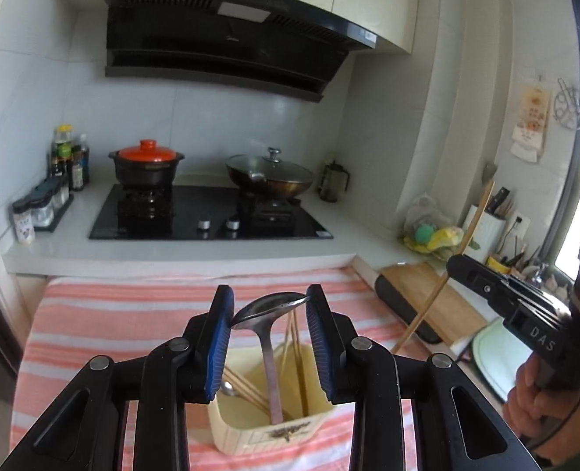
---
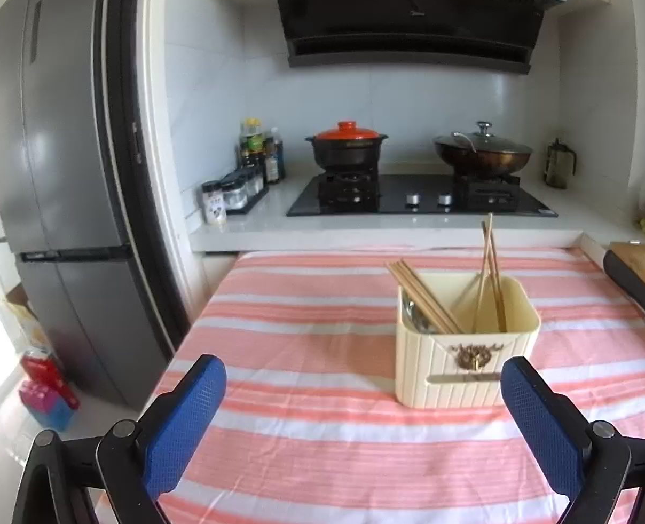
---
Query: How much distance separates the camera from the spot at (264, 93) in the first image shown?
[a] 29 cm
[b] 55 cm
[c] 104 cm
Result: c
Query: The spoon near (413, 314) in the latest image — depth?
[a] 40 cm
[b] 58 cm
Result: a
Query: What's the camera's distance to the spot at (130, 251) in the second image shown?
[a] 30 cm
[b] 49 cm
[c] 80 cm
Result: c
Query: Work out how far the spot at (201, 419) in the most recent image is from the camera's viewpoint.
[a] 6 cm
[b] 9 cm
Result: b
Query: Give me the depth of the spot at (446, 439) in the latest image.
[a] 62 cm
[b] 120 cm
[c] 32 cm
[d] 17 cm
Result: c
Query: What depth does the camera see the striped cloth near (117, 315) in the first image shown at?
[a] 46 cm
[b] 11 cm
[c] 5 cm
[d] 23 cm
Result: a
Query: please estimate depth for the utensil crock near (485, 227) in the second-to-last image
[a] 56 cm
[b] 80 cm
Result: b
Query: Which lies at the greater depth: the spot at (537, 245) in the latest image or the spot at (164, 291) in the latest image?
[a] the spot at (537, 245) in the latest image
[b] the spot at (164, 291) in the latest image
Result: b
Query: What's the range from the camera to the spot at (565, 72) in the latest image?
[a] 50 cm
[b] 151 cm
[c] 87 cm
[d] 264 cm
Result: c
